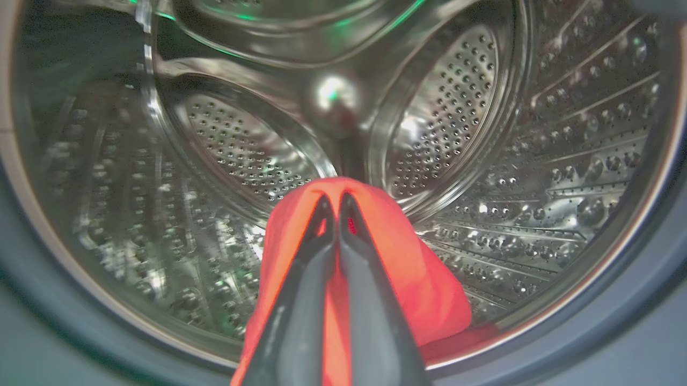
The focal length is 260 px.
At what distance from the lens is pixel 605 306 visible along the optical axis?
14.4 centimetres

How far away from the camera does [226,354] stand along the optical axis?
0.674 feet

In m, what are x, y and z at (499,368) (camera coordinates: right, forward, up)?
(0.113, 0.180, -0.130)

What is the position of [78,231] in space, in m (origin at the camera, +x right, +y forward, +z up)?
(-0.153, 0.145, -0.027)

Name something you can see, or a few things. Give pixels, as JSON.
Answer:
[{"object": "red clothes", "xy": [413, 284]}]

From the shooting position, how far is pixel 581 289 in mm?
162

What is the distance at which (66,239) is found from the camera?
0.134 metres

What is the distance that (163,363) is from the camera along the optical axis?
0.559 feet

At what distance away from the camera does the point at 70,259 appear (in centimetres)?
13.3

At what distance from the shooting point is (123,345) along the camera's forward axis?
15.4 cm

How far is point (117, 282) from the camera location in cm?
16.5
